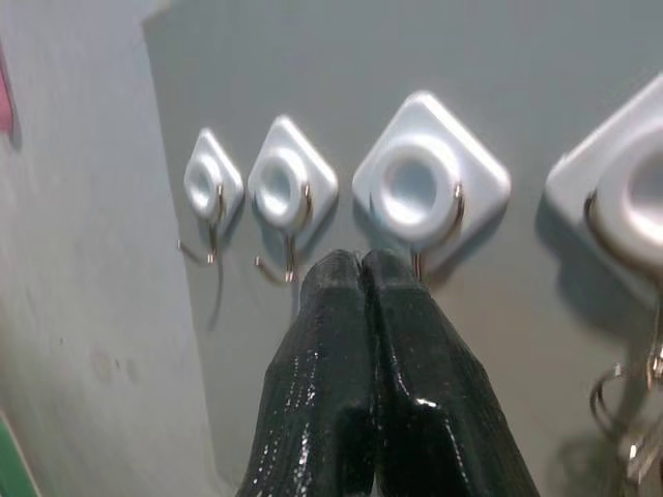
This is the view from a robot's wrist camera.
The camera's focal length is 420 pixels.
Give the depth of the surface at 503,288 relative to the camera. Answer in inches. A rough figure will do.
5 in
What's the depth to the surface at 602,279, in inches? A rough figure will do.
4 in
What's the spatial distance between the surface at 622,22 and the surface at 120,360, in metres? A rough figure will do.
0.46 m
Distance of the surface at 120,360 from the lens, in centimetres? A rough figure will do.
43 cm
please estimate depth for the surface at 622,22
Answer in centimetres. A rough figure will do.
9 cm
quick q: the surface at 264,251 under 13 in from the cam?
yes
